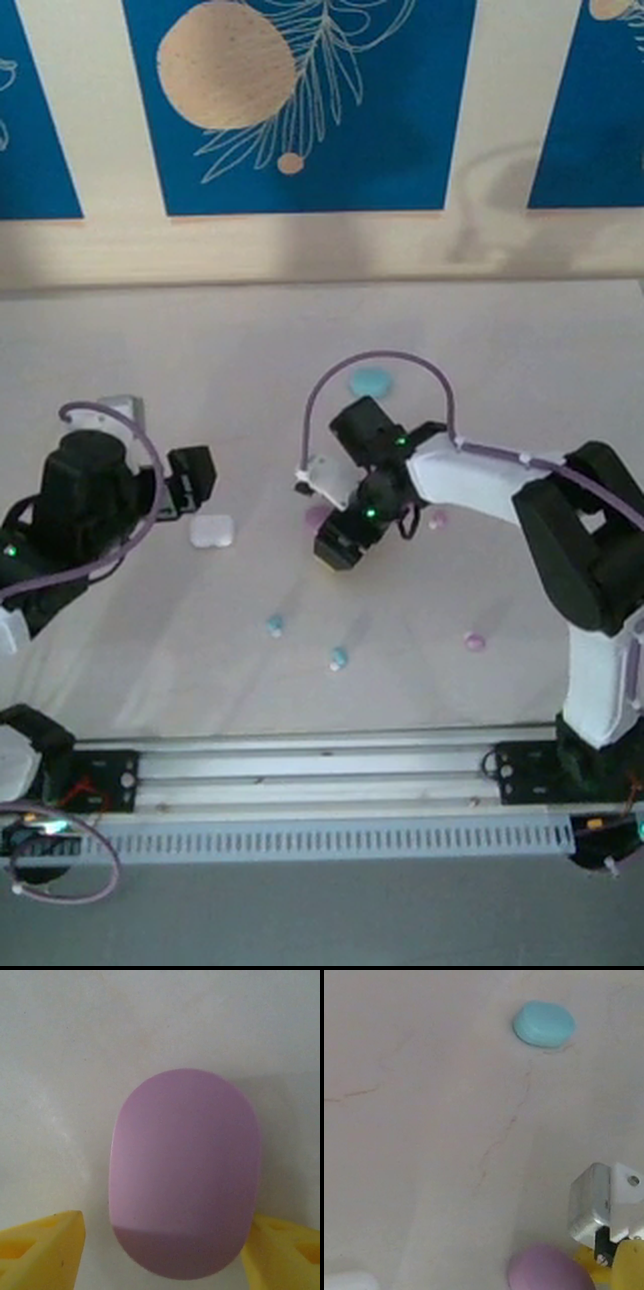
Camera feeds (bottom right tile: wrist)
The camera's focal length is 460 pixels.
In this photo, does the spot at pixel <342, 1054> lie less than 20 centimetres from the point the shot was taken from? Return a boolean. false
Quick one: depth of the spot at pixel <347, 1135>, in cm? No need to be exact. around 32 centimetres
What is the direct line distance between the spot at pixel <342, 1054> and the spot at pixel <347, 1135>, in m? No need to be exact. around 0.07 metres
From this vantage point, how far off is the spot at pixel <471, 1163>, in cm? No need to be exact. around 36 centimetres
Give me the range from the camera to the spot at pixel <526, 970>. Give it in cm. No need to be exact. around 51 centimetres
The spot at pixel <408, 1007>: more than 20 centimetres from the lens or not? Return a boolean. true
